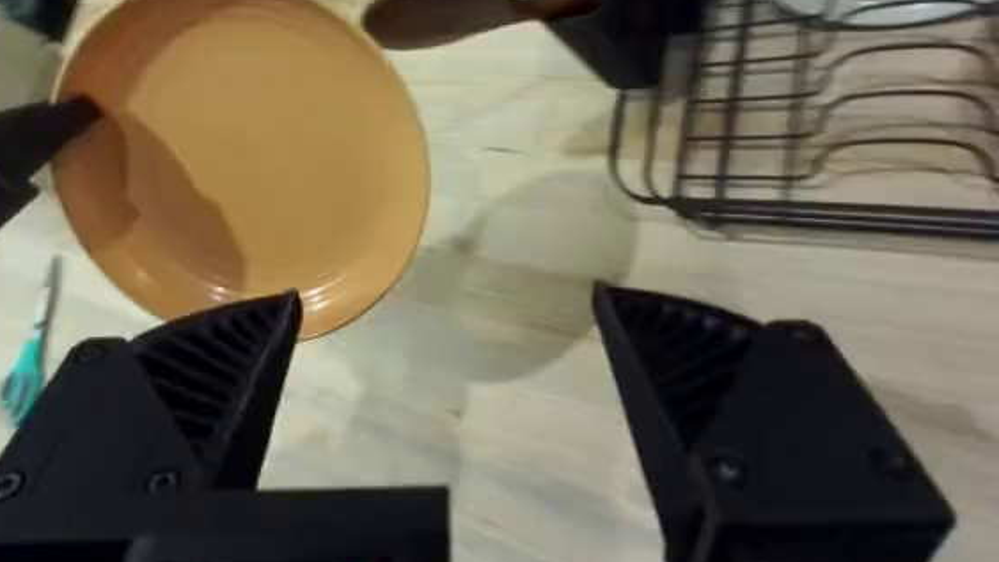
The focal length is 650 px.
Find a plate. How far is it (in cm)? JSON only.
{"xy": [243, 178], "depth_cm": 32.6}
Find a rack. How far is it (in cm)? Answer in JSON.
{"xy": [824, 130], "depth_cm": 40.8}
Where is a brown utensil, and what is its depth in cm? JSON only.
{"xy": [449, 4], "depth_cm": 31.6}
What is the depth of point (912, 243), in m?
0.369
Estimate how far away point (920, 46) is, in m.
0.393
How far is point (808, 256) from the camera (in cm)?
39.6
